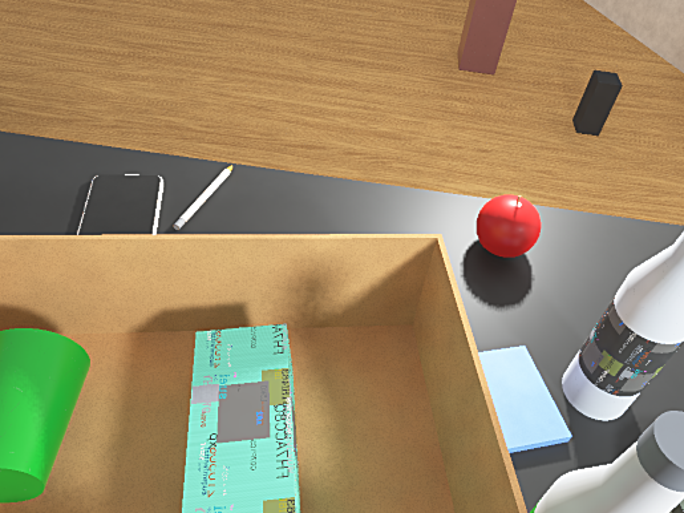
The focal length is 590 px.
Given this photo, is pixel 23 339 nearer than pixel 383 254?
Yes

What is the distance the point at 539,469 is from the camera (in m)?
0.482

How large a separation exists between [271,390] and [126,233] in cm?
28.4

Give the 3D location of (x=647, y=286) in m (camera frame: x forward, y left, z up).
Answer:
(0.428, -0.223, -0.022)

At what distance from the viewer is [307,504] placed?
443mm

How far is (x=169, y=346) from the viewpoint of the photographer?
1.746 feet

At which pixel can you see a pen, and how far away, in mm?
(202,198), 669 mm

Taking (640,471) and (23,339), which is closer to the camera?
(640,471)

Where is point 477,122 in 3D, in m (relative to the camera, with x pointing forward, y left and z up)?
(2.404, -0.547, 0.538)

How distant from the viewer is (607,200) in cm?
212.5

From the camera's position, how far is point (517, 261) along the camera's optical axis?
0.654 m

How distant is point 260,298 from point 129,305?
111 mm

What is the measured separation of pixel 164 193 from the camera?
2.230ft

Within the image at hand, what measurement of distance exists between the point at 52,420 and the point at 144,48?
8.044ft

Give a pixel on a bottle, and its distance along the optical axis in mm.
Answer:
(622,507), 276 mm

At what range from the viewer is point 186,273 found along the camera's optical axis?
1.611 feet

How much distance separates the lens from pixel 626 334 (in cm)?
45.1

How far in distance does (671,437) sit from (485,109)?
2.379 m
